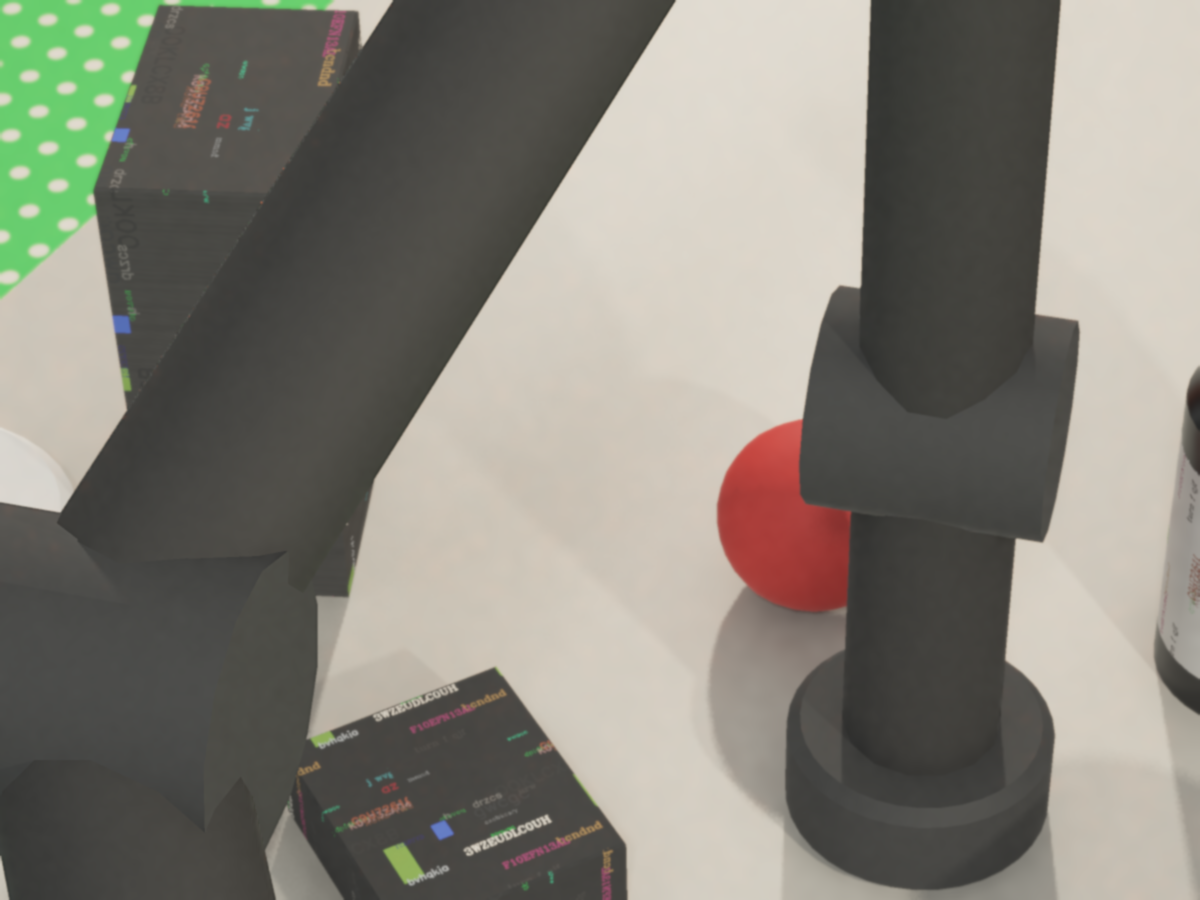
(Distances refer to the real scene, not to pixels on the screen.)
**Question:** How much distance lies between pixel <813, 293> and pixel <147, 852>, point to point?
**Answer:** 0.631 m.

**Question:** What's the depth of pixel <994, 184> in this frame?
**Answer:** 0.782 m.

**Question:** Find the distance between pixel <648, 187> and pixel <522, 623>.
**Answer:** 0.242 m.

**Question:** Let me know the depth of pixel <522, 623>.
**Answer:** 1.026 m.

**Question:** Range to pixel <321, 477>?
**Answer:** 0.584 m.

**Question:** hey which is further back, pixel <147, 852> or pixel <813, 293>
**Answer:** Pixel <813, 293>.

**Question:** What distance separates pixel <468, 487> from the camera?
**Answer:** 1.076 m.

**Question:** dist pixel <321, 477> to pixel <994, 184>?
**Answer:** 0.258 m.

